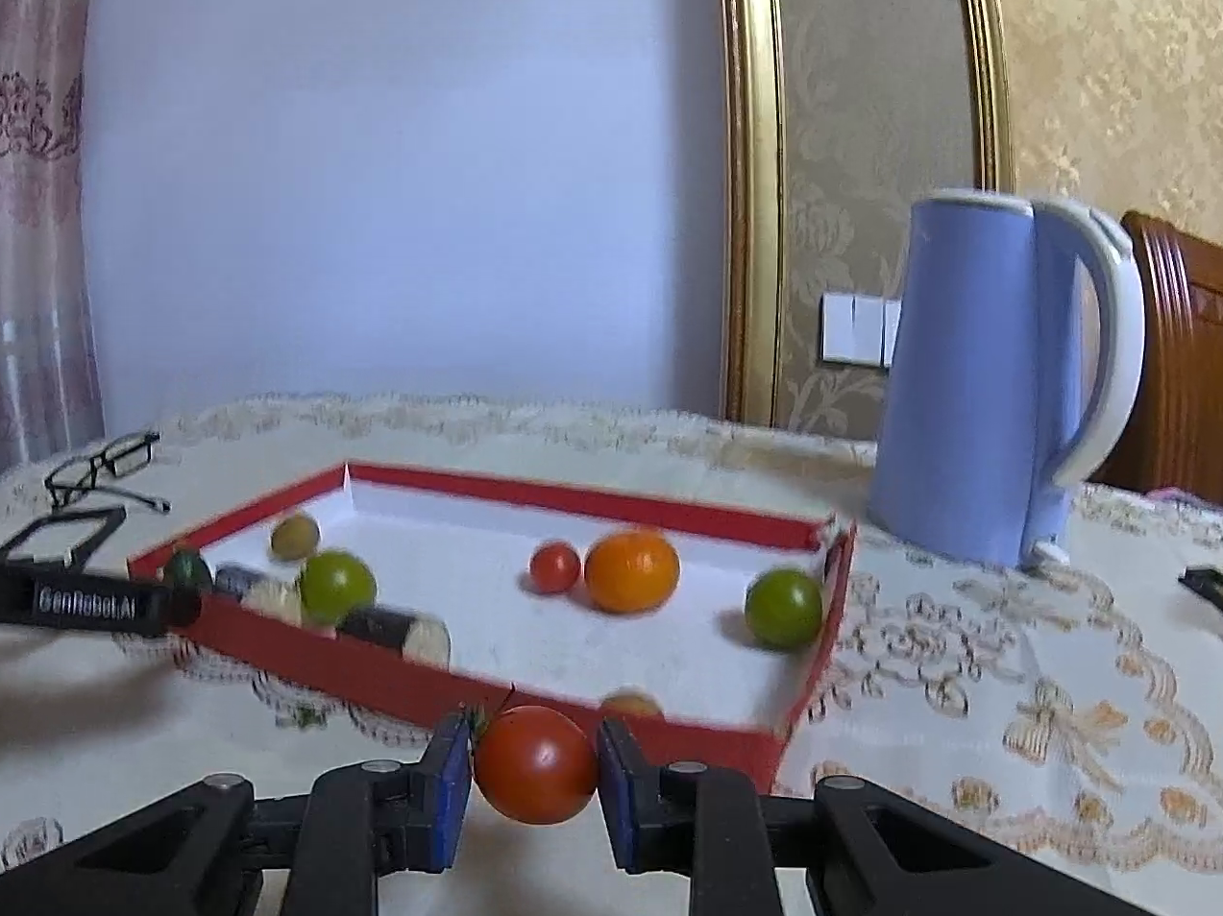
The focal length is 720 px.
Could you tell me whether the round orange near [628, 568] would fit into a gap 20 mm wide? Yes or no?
no
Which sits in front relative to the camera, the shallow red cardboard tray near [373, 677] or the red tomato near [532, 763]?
red tomato
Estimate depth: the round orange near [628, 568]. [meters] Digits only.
0.326
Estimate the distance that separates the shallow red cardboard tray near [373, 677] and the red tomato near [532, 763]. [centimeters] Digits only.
13.7
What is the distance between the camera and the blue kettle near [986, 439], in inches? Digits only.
14.5
